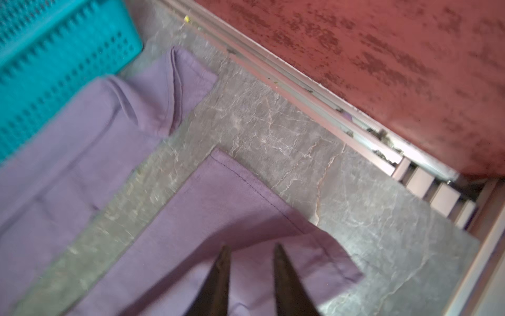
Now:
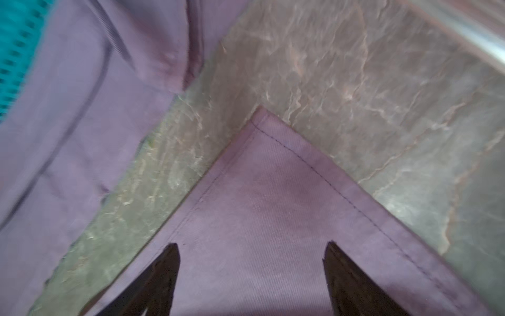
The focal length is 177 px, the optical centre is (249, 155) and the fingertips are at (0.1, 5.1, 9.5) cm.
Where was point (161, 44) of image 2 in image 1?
[156, 110]
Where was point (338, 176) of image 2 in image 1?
[259, 184]
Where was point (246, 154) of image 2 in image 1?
[206, 175]
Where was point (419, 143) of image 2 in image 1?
[299, 164]
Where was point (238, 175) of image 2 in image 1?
[201, 189]
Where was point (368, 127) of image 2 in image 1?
[274, 157]
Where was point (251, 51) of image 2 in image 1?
[211, 116]
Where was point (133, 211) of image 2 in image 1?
[117, 224]
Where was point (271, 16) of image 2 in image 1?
[222, 99]
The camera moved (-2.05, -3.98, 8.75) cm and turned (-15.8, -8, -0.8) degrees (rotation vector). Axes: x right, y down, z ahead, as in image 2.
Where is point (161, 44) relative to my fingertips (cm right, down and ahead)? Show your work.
In image 1: (156, 110)
Lens distortion: small
With the camera's turn undone = (156, 110) rotated by (15.8, 8, 0.8) degrees = (178, 56)
Parallax in x = 178 − 161 = 17 px
Pixels from centre = 178 − 249 = -71 px
Depth = (focal length × move right − pixels from centre × move ahead) / parallax = (177 × (-2.05) − (-71) × 8.75) / 17 = (-362.85 − (-621.25)) / 17 = 258.4 / 17 = 15.2 cm
Right of the camera ≈ -7.6 cm
Down from the camera ≈ -8.9 cm
Offset = (right, down, depth) − fingertips = (-7.6, -8.9, 15.2) − (0.1, 5.1, 9.5) = (-7.7, -14.0, 5.7) cm
Between the fingers? no
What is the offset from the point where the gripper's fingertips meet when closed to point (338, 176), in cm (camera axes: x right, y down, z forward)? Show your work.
In image 1: (259, 184)
Lens distortion: small
With the camera's turn undone = (259, 184) rotated by (15.8, 8, 0.8) degrees = (284, 135)
Parallax in x = 284 − 338 = -54 px
Pixels from centre = 284 − 249 = 35 px
Depth = (focal length × move right − pixels from centre × move ahead) / parallax = (177 × (-2.05) − 35 × 8.75) / (-54) = (-362.85 − 306.25) / (-54) = -669.1 / (-54) = 12.4 cm
Right of the camera ≈ 6.3 cm
Down from the camera ≈ 1.3 cm
Offset = (right, down, depth) − fingertips = (6.3, 1.3, 12.4) − (0.1, 5.1, 9.5) = (6.2, -3.8, 2.9) cm
Between the fingers? no
